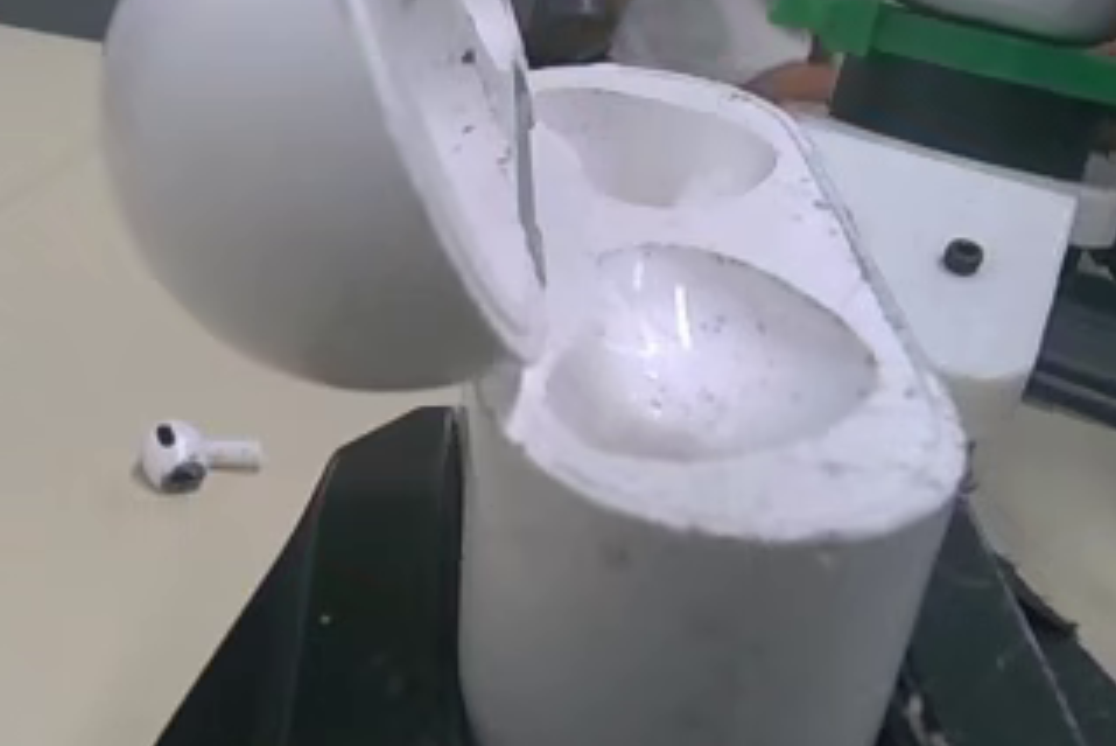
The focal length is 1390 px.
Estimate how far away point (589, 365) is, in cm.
6.1
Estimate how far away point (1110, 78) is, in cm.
22.9
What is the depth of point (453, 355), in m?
0.062
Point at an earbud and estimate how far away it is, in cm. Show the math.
Position in the image: (180, 457)
Opposite edges: (141, 457), (260, 457)
Span in pixels = 260 - 141 = 119 px
Physical span ≈ 2.8 cm
Distance = focal length · physical span / span in pixels = 1390 · 2.8 / 119 = 32.7 cm
